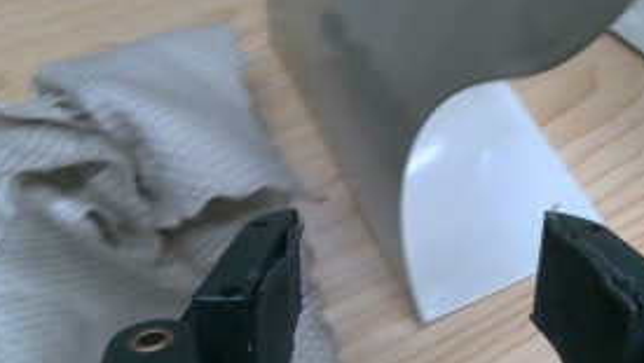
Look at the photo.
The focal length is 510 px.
depth reading for the crumpled grey-beige woven cloth at <106, 209>: 13.1 cm.
farther of the spot at pixel <610, 144> and the spot at pixel <453, 298>: The spot at pixel <610, 144>.
the spot at pixel <183, 85> z-depth: 15.8 cm.
